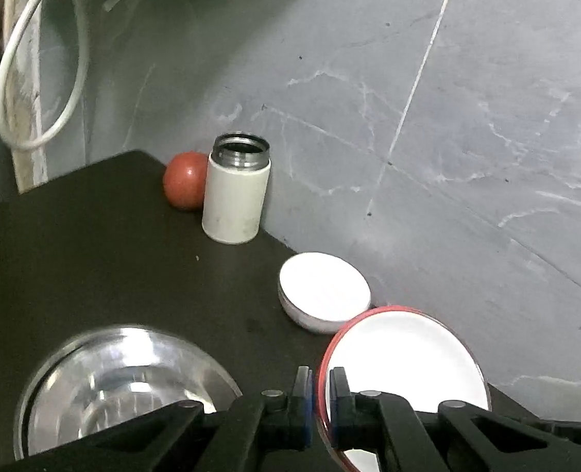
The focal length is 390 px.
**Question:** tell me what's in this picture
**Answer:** a dark counter against a grey veined wall holds a shiny bowl, a white container with a silver top, a reddish round thing and a couple of white dishes, with black gripper fingers at the bottom.

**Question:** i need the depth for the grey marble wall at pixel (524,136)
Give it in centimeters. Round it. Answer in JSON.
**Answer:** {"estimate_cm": 25}

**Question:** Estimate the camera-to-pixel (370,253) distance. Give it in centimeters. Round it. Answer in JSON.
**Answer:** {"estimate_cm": 38}

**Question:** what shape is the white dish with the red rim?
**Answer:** round

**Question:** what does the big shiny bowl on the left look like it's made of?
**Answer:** it looks like it's made of shiny metal, probably stainless steel.

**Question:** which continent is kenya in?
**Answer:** kenya is in africa.

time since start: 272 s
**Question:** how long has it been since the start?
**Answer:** it's been 272 seconds since the start.

